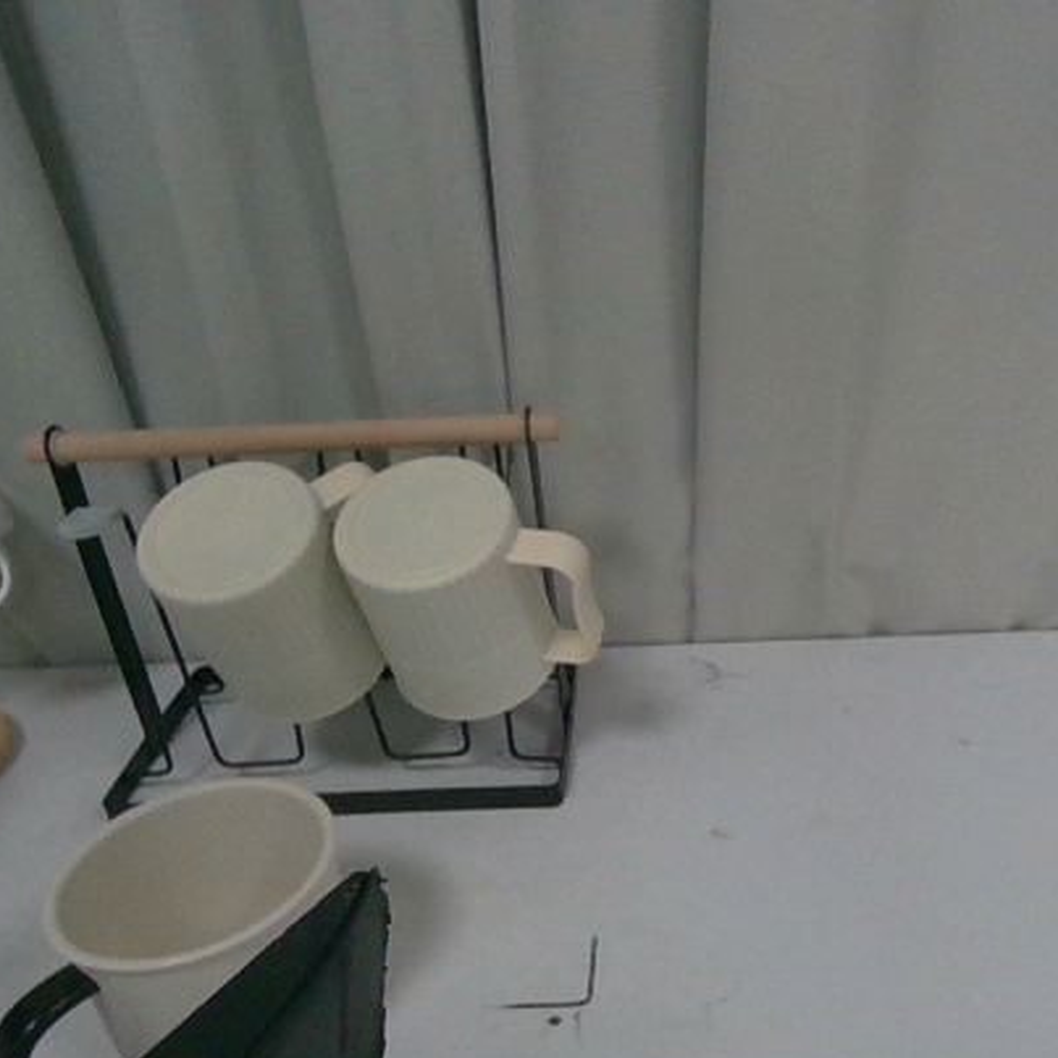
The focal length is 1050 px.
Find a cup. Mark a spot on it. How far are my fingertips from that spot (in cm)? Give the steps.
Where the fingertips would meet: pixel (768, 877), depth: about 10.0 cm
Cup: pixel (437, 552), depth: about 41.4 cm
Forward = object depth - fingertip depth = 41.4 - 10.0 = 31.4 cm
Right of the fingertips: about -10.7 cm
Down from the fingertips: about -5.8 cm
Straight-line distance = sqrt(forward^2 + right^2 + down^2) = sqrt(31.4^2 + (-10.7)^2 + (-5.8)^2) = 33.7 cm
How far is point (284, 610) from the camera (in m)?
0.419
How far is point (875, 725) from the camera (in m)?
0.564
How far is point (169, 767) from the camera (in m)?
0.528
